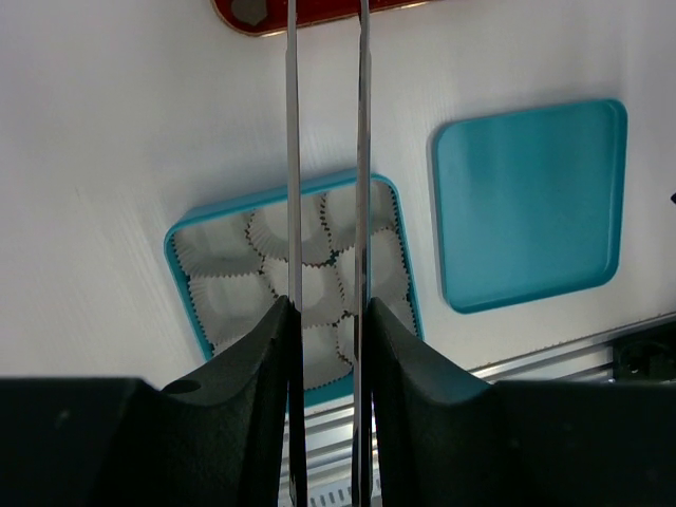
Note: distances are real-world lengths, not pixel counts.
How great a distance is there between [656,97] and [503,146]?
157mm

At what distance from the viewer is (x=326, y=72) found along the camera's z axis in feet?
1.105

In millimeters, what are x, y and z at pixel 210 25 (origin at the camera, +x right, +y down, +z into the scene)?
(-98, -176, 315)

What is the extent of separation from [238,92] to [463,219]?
0.228m

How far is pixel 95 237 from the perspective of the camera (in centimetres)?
34.7

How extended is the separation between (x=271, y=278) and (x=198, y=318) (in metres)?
0.071

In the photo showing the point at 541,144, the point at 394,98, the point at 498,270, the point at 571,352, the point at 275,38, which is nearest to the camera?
the point at 275,38

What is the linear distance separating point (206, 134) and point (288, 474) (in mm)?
319

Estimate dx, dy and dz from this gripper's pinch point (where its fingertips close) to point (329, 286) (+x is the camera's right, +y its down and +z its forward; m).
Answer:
(-0.005, 0.009, 0.211)

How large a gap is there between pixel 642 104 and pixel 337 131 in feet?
0.955

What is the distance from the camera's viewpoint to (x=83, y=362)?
377 millimetres

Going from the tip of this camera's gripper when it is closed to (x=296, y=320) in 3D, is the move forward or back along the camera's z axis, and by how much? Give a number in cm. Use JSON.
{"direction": "back", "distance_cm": 2.4}

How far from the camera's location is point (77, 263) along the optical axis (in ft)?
1.152

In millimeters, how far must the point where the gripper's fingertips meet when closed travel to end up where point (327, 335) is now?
229

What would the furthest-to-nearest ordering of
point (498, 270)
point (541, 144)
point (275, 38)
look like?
1. point (498, 270)
2. point (541, 144)
3. point (275, 38)

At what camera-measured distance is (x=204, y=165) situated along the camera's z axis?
0.343m

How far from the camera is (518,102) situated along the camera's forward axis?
0.368 m

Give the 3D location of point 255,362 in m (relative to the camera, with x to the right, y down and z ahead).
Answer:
(-0.018, 0.023, 0.088)

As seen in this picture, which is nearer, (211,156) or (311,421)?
(211,156)

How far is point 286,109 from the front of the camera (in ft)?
1.108

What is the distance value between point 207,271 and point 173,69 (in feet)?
0.528

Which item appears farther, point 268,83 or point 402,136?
point 402,136

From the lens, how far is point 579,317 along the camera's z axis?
0.446 m

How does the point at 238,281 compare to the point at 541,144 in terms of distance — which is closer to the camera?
the point at 238,281

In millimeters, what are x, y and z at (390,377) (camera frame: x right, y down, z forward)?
(10, 24, 81)

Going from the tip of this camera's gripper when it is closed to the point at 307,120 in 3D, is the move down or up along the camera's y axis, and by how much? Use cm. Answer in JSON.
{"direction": "up", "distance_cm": 13.1}

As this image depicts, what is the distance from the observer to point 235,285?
1.140 ft
